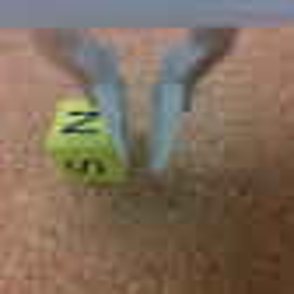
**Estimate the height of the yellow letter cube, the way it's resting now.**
1.3 in

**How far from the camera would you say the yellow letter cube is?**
7.2 in

